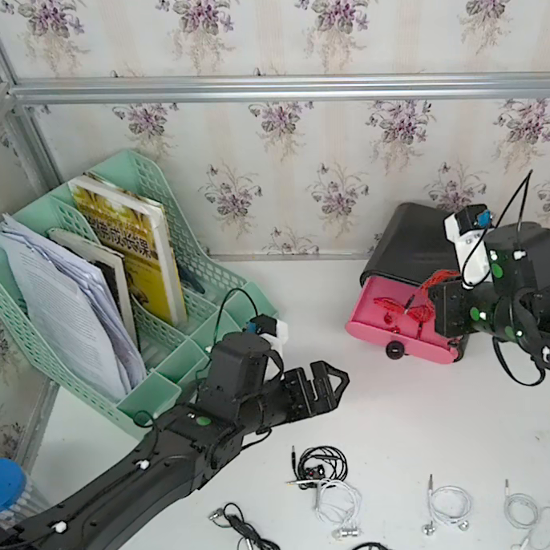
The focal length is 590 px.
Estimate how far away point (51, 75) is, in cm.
95.4
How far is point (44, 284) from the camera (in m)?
0.864
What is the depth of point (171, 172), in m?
1.109
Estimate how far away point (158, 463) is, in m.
0.556
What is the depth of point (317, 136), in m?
1.069
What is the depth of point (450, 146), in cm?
108.6
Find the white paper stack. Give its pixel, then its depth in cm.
(66, 294), 84.8 cm
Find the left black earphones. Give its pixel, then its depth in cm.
(231, 515), 87.8 cm
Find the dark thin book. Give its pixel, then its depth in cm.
(108, 262), 93.0 cm
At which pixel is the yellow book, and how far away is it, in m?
(135, 226), 0.933 m
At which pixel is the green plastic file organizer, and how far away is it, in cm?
(217, 315), 102.7 cm
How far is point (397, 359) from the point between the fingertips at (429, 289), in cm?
18.6
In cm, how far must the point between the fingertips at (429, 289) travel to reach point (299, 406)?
22.6
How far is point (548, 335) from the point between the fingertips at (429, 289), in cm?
24.7
